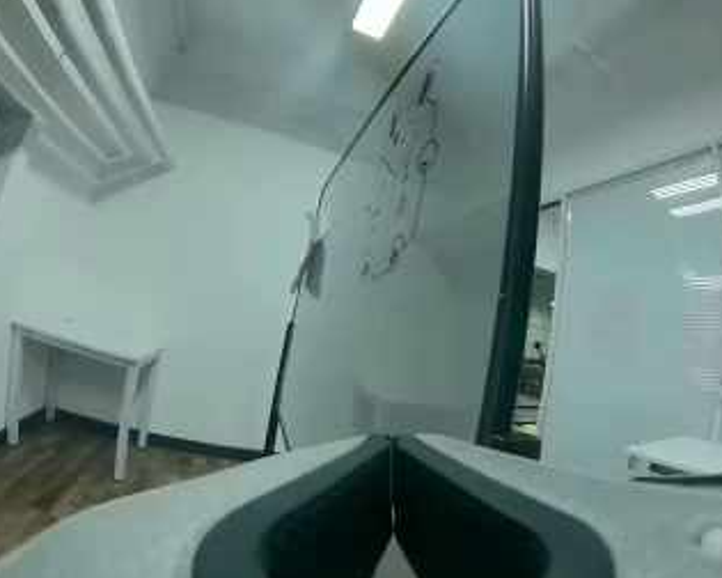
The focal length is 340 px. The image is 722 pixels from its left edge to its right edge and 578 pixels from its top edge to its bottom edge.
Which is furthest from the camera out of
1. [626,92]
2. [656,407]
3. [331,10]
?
[331,10]

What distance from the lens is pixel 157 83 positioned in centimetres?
238.9

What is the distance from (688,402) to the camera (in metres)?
1.275

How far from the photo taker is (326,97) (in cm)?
283.9

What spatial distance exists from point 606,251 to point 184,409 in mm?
3101

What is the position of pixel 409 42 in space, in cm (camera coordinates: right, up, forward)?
(36.0, 199.4, 239.7)

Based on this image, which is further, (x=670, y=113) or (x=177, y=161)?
(x=177, y=161)

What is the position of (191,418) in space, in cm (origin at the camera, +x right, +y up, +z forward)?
(-124.8, -95.3, 236.9)

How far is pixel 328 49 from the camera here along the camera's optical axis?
2595 millimetres

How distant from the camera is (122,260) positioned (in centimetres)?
227.5

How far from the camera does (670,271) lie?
148.5cm

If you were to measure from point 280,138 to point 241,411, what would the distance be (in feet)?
7.042

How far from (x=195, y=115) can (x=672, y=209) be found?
337.8cm

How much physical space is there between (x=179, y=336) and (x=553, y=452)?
2.684 metres

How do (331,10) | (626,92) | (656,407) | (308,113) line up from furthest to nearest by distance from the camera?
(308,113)
(331,10)
(626,92)
(656,407)

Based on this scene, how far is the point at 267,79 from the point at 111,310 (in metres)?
2.249

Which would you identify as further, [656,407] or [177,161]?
[177,161]

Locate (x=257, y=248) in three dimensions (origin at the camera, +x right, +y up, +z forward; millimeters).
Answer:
(-779, 297, 2560)

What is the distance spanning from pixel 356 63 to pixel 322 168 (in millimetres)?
1082

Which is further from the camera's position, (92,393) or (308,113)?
(308,113)

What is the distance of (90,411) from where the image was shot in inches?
84.76

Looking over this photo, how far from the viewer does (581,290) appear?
6.658 feet

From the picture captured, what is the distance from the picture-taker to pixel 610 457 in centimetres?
160.0
